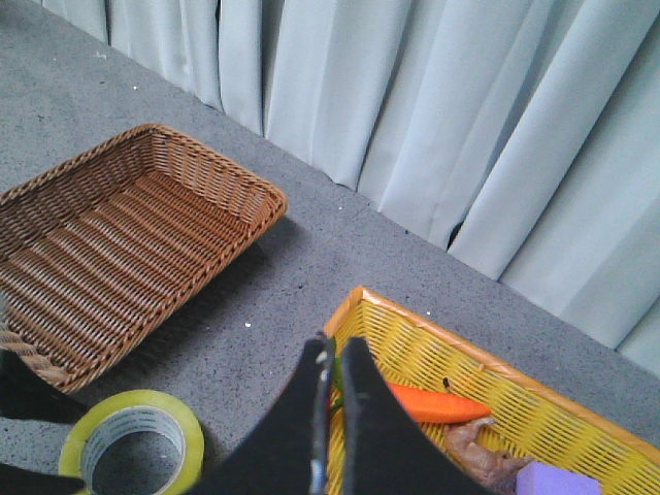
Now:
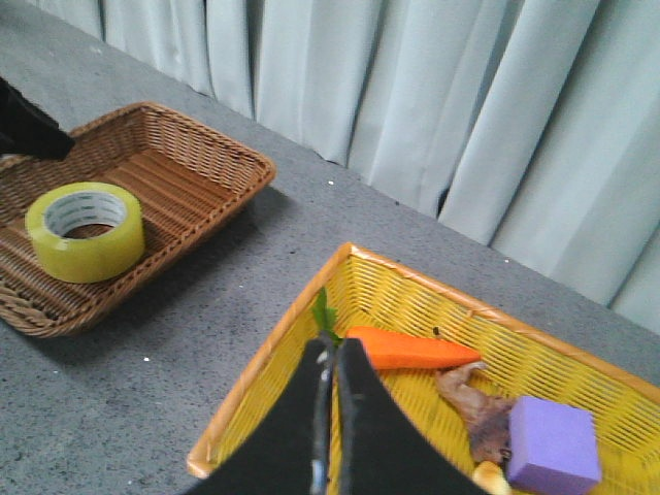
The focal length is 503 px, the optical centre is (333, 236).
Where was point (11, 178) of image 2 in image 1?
[15, 210]
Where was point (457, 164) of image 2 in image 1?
[471, 201]
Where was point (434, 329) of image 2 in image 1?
[444, 380]
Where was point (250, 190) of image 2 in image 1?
[261, 225]
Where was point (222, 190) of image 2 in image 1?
[230, 218]
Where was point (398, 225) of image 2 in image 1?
[408, 257]
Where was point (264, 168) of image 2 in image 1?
[276, 201]
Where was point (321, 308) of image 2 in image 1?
hidden
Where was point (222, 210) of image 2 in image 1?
[233, 249]
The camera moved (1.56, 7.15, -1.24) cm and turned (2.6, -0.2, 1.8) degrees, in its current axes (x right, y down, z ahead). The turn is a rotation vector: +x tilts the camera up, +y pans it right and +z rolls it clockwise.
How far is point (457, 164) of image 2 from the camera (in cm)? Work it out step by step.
Same point in image 1: (471, 201)
Lens distortion: small
With the camera's turn undone = (471, 201) rotated by (-2.6, 0.2, -1.8) degrees = (472, 220)
Disparity in y = 220 - 164 = 56 px
Pixels from centre = 220 - 236 = -16 px
Depth = (focal length * move down - pixels from centre * move ahead) / disparity = (503 * 7.15 - (-16) * (-1.24)) / 56 = (3596.45 - 19.84) / 56 = 3576.61 / 56 = 63.9 cm
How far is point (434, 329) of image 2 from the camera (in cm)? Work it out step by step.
Same point in image 1: (444, 380)
Lens distortion: small
With the camera's turn undone = (444, 380) rotated by (-2.6, 0.2, -1.8) degrees = (452, 401)
Disparity in y = 401 - 329 = 72 px
Pixels from centre = 401 - 236 = 165 px
Depth = (focal length * move down - pixels from centre * move ahead) / disparity = (503 * 7.15 - 165 * (-1.24)) / 72 = (3596.45 - (-204.6)) / 72 = 3801.05 / 72 = 52.8 cm
